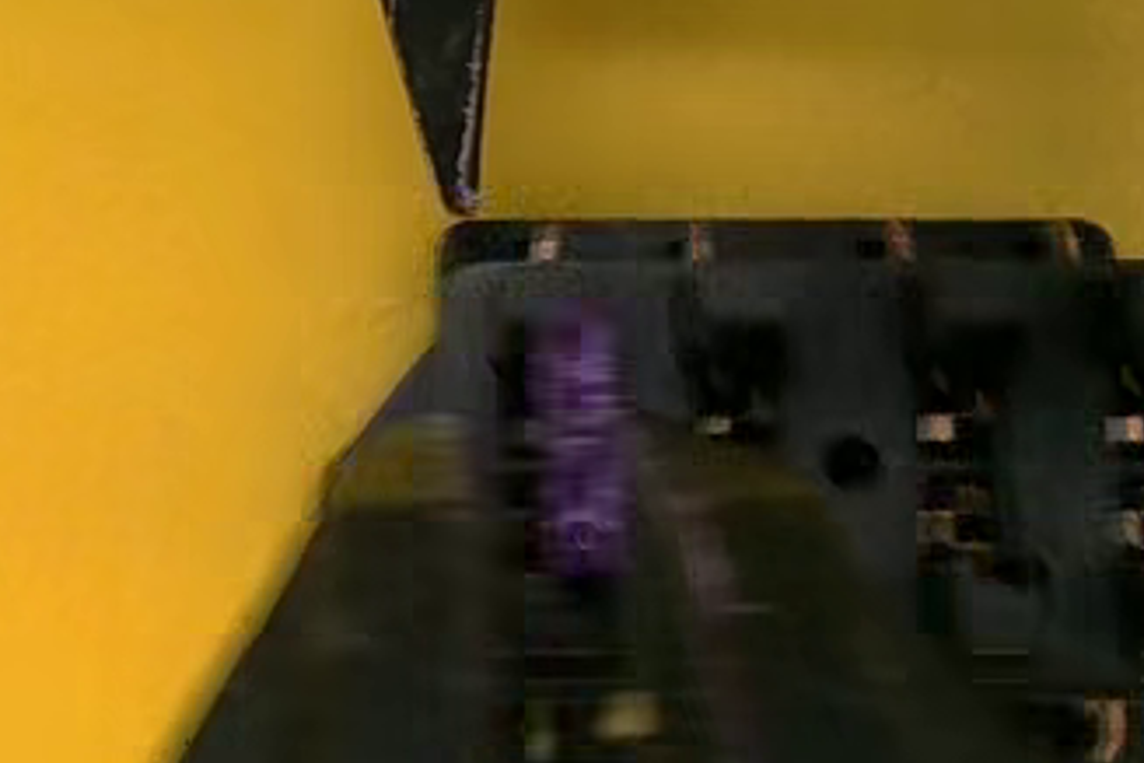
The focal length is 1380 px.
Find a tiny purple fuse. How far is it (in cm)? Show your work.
Position in the image: (572, 351)
Edge pixels: (574, 316), (588, 579)
Size in the image = √((588 − 574)² + (579 − 316)²) = 263 px
True size ≈ 2.3 cm
Distance = focal length × true size ÷ size in the image = 1380 × 2.3 ÷ 263 = 12.1 cm
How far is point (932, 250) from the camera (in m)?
0.126
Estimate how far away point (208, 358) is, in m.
0.132
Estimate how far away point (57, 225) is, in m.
0.135
